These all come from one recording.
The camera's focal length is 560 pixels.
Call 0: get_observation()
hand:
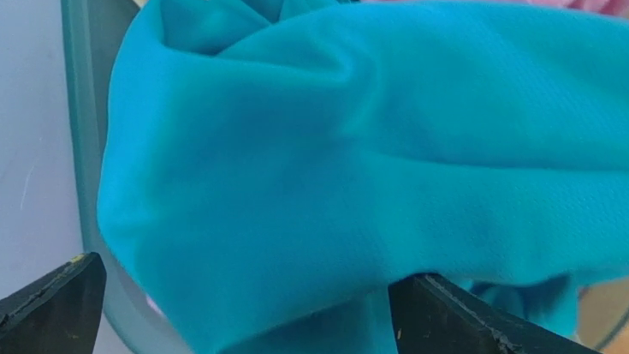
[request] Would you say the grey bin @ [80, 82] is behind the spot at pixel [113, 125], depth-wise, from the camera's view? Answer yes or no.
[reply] Yes
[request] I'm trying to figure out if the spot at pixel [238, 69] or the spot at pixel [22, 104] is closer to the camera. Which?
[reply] The spot at pixel [238, 69]
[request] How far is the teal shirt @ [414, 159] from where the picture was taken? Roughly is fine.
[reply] 0.15 metres
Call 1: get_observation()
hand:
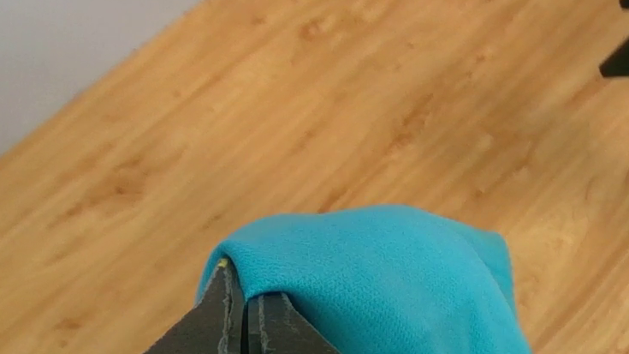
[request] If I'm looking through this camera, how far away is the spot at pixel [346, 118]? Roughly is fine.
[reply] 0.66 metres
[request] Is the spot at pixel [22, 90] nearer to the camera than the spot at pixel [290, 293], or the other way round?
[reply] The spot at pixel [290, 293]
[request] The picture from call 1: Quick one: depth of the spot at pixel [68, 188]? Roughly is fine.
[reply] 0.62 metres
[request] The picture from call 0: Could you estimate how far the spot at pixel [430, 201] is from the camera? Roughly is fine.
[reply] 0.14 metres
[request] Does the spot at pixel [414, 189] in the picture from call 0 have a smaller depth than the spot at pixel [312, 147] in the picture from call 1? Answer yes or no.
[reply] Yes
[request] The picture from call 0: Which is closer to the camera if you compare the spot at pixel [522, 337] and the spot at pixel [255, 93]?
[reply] The spot at pixel [522, 337]
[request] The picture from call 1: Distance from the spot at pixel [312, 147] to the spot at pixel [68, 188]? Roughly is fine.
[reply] 0.29 metres
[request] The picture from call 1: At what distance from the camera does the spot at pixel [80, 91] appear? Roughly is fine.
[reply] 0.68 metres
